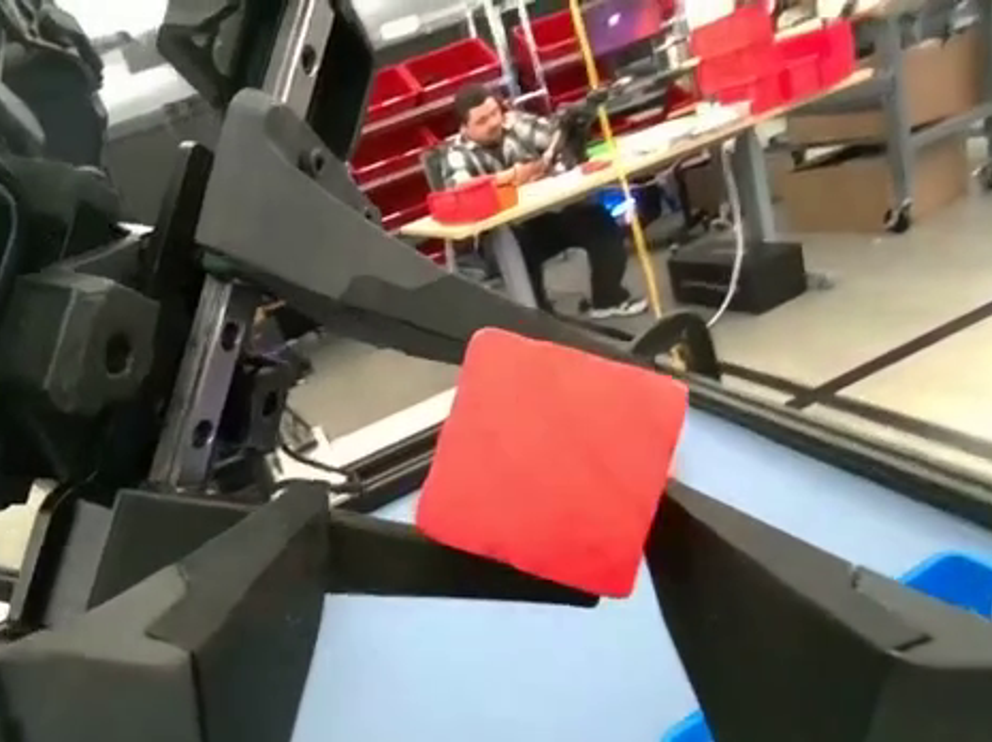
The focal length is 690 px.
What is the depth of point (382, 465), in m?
0.627
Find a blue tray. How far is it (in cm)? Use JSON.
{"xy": [967, 583], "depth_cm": 25.9}
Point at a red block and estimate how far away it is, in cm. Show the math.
Pixel: (560, 433)
Edge pixels: (444, 426), (660, 494)
Size in the image = √((660 − 444)² + (494 − 426)²) = 226 px
Physical size ≈ 2.9 cm
Distance = focal length × physical size / size in the image = 690 × 2.9 / 226 = 8.9 cm
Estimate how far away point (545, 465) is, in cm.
9.0
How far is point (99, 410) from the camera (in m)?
0.122
